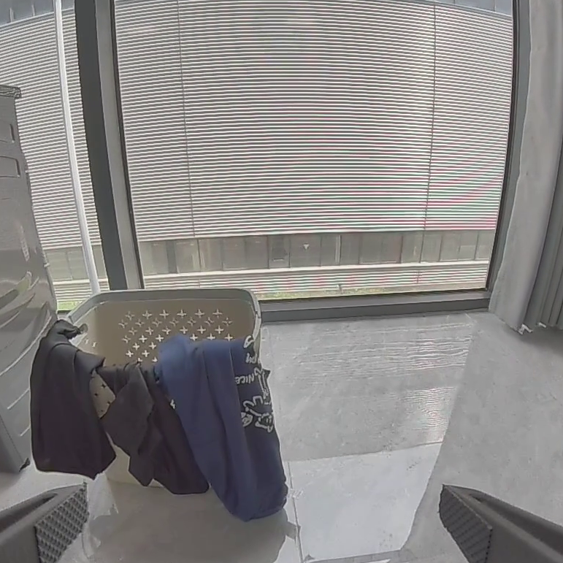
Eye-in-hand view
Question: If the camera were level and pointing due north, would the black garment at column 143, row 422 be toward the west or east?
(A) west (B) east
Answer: A

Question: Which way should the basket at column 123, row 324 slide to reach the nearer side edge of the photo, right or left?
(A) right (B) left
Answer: B

